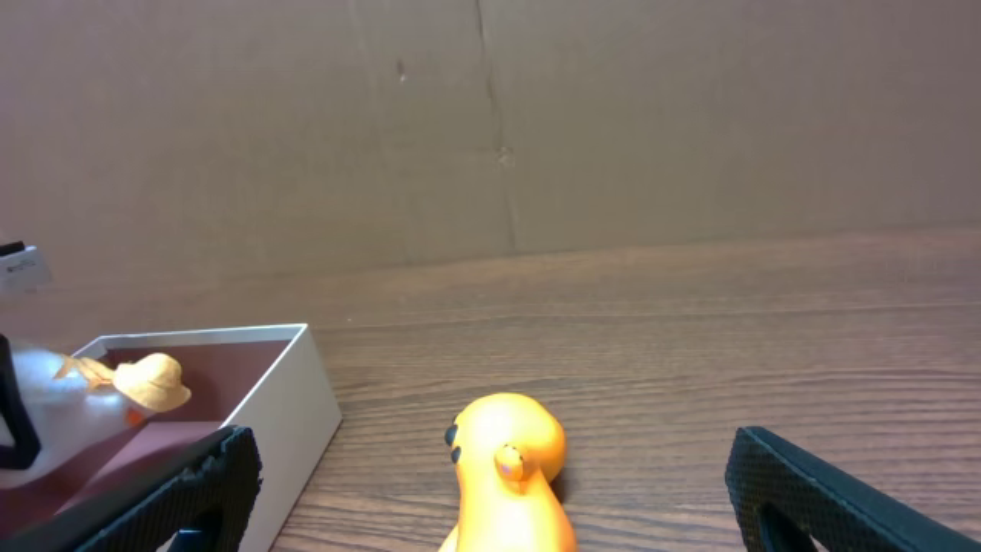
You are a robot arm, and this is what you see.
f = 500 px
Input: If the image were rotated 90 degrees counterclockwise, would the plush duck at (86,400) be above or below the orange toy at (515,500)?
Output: below
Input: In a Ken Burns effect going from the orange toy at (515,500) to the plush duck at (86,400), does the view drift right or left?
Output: left
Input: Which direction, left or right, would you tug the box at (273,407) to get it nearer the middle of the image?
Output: right
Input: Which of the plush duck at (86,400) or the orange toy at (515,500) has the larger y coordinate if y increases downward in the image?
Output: the orange toy
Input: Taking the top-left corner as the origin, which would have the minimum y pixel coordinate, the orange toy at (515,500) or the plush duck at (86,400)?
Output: the plush duck
